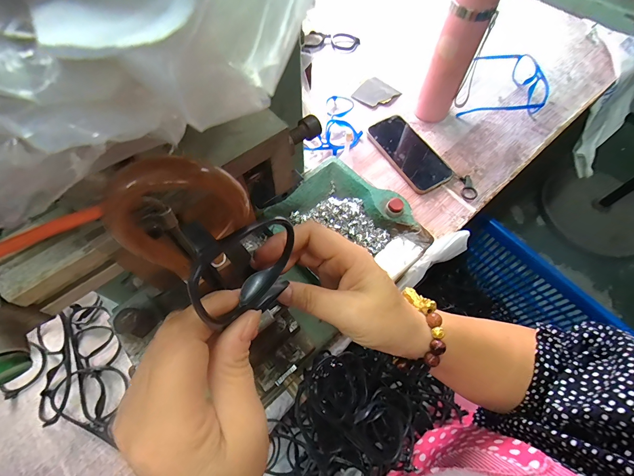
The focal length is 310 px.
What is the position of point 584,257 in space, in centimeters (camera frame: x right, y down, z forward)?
(114.8, 8.4, 132.9)

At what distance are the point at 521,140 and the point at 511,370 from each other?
46.5 cm

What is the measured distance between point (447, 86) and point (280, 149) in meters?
0.501

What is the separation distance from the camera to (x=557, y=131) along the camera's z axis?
0.570m

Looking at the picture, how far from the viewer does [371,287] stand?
0.724ft

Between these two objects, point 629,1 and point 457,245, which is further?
point 629,1

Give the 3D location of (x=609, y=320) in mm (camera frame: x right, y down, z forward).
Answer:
(720, 202, 762)

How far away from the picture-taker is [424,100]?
560mm

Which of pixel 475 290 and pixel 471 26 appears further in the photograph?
pixel 475 290

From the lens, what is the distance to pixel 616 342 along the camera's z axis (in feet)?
0.873

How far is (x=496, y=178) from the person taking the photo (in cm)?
52.5

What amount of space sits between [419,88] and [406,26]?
108mm

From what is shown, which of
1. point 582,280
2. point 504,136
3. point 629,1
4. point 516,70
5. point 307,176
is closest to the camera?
point 307,176

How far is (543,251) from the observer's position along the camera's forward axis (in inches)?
54.01

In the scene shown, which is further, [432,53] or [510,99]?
[510,99]

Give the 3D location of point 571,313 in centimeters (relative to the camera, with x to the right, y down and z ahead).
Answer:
(69.0, 20.5, 83.9)

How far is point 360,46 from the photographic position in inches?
27.00

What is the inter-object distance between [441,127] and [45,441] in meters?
0.736

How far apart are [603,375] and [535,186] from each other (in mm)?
1262

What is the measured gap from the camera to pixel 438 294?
31.28 inches

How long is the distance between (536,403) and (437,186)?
336mm

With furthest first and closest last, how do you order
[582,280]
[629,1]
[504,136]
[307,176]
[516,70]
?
[582,280], [629,1], [516,70], [504,136], [307,176]

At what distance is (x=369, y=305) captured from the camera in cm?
21.7
